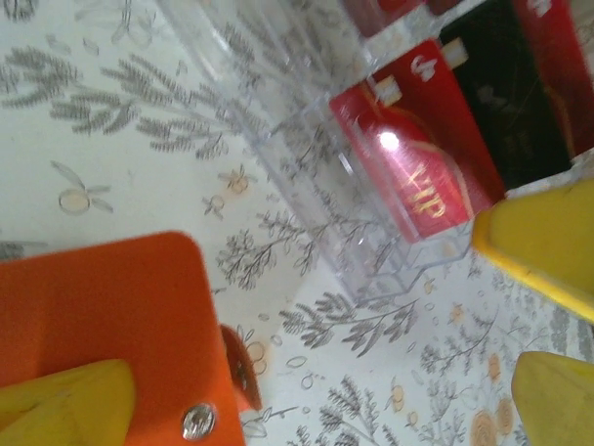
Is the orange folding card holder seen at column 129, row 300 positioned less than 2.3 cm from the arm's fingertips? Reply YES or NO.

NO

